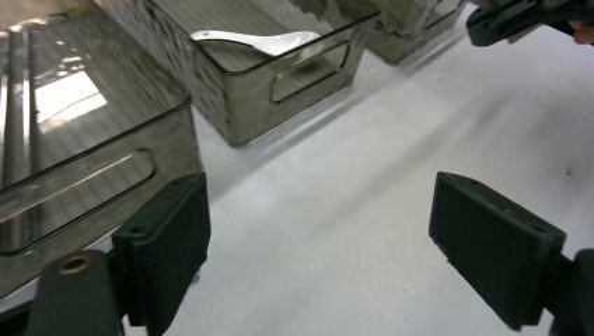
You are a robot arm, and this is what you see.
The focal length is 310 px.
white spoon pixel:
<258, 42>
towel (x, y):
not found
